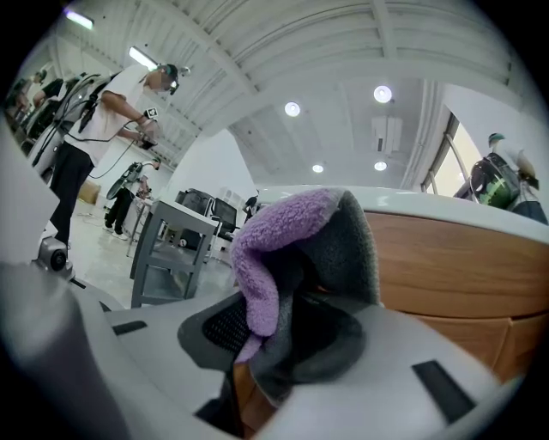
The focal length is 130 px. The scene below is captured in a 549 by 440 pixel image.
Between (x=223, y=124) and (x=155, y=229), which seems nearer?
(x=155, y=229)

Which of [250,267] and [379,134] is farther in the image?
[379,134]

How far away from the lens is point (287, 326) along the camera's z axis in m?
0.077

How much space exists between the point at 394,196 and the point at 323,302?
0.104 m

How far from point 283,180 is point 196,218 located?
6.311 metres

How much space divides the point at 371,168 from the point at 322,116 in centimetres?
282.4

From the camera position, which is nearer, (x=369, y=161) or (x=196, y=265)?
(x=196, y=265)

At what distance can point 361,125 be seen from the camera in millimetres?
3112

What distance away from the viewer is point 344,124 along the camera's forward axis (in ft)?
10.882

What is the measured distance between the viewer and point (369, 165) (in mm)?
4215

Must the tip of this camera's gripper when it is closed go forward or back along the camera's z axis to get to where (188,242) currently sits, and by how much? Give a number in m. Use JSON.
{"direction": "forward", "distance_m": 1.841}

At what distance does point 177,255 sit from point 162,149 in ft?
15.270

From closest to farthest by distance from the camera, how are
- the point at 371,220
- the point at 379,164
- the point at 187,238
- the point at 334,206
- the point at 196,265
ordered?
the point at 334,206, the point at 371,220, the point at 196,265, the point at 187,238, the point at 379,164

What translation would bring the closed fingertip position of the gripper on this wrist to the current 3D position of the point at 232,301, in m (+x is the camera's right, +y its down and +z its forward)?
(-0.018, -0.006, -0.037)

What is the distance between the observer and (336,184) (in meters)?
5.725

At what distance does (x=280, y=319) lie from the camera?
0.077 m

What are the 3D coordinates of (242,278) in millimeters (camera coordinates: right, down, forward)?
(-18, 30, 67)

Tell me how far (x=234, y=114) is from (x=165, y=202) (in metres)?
2.205

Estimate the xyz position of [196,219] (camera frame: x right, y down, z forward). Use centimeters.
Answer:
(-48.0, -2.4, 73.8)

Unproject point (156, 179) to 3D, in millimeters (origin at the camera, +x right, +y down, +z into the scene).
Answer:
(-3835, -1446, 3251)

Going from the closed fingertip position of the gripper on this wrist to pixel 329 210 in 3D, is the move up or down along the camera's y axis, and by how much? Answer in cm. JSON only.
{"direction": "up", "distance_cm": 5.8}

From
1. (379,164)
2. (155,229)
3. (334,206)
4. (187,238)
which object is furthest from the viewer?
(379,164)

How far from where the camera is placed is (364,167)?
172.06 inches

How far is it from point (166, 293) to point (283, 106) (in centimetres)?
516.4

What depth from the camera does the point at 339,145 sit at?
4.121 m

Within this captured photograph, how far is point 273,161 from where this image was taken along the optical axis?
19.317 feet

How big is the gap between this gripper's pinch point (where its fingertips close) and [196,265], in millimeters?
866
